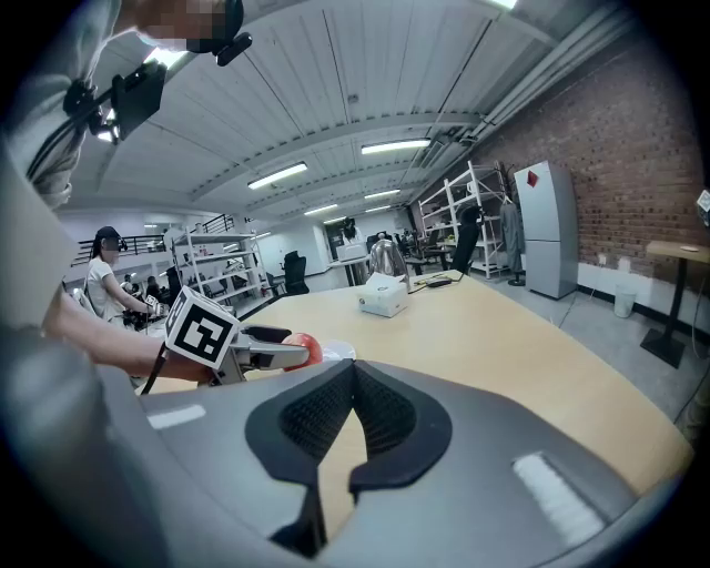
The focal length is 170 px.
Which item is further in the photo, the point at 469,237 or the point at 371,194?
the point at 371,194

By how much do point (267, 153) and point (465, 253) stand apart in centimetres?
311.9

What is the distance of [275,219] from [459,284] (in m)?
5.340

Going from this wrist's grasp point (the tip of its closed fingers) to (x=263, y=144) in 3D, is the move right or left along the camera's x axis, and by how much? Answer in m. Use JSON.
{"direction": "left", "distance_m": 1.430}

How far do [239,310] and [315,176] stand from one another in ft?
11.708

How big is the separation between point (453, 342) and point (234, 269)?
162.71 inches

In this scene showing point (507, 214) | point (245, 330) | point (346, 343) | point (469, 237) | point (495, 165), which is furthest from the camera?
point (495, 165)

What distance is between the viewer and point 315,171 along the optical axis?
11.195 ft

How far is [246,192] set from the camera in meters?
3.326

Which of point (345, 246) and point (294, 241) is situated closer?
point (345, 246)

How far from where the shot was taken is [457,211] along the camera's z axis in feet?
10.751

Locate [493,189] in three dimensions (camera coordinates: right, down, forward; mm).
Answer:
(2550, -1658, 2385)

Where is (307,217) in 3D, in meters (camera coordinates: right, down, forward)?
(-1.478, -1.849, 4.882)

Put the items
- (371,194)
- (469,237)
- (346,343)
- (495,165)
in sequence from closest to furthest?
(346,343), (469,237), (495,165), (371,194)

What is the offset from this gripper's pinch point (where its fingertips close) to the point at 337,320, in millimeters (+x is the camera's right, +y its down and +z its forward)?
(-50, 78, 405)

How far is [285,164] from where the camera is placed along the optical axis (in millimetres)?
2733

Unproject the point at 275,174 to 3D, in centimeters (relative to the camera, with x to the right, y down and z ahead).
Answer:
(-137.8, -177.7, 245.2)

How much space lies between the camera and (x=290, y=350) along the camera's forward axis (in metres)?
0.212

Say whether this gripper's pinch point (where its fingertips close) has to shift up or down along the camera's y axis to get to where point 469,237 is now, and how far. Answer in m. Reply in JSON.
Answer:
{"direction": "up", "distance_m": 0.363}

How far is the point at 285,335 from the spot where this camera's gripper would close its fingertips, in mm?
235

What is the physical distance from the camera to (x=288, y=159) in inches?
102.11

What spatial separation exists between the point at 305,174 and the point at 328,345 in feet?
13.639

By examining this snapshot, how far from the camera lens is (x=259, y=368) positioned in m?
0.189

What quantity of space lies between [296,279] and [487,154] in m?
4.141

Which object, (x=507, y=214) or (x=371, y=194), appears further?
(x=371, y=194)

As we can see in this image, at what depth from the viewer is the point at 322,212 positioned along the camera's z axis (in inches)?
196.06

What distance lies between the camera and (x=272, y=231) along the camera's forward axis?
194.01 inches
